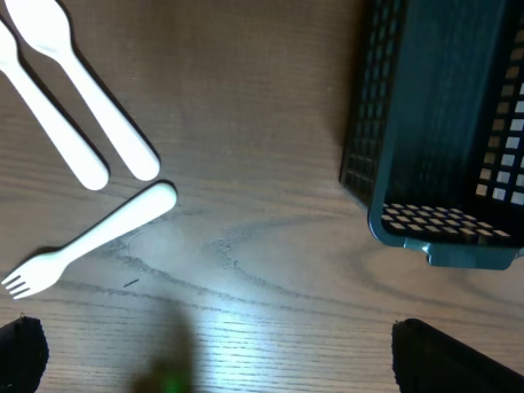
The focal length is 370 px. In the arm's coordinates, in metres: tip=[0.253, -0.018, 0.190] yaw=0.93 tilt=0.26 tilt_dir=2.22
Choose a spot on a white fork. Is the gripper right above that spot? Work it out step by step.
White fork: pixel (39, 273)
Where the gripper would land: (193, 197)
Offset right in the picture: about -0.123 m
Offset up in the picture: about -0.061 m
Picture right, in the arm's axes = (cos(yaw), sin(yaw)) = (cos(0.93), sin(0.93)) = (0.598, 0.802)
Picture up, in the arm's axes = (-sin(yaw), cos(yaw)) = (-0.802, 0.598)
Move = offset right * picture right + offset up * picture up = -0.123 * (0.598, 0.802) + (-0.061) * (-0.802, 0.598) = (-0.025, -0.135) m
Target = tip + move = (0.253, -0.018) + (-0.025, -0.135) = (0.228, -0.153) m
Length of the move = sqrt((-0.025)^2 + (-0.135)^2) = 0.137 m
Lined up (within 0.02 m)? 0.137 >= 0.02, so no
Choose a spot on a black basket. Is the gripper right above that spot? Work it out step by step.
Black basket: pixel (458, 172)
Where the gripper would land: (193, 197)
Offset right in the picture: about 0.213 m
Offset up in the picture: about 0.023 m
Picture right, in the arm's axes = (cos(yaw), sin(yaw)) = (cos(0.93), sin(0.93)) = (0.598, 0.802)
Picture up, in the arm's axes = (-sin(yaw), cos(yaw)) = (-0.802, 0.598)
Move = offset right * picture right + offset up * picture up = 0.213 * (0.598, 0.802) + 0.023 * (-0.802, 0.598) = (0.109, 0.185) m
Target = tip + move = (0.253, -0.018) + (0.109, 0.185) = (0.362, 0.167) m
Length of the move = sqrt(0.109^2 + 0.185^2) = 0.215 m
Lined up (within 0.02 m)? 0.215 >= 0.02, so no
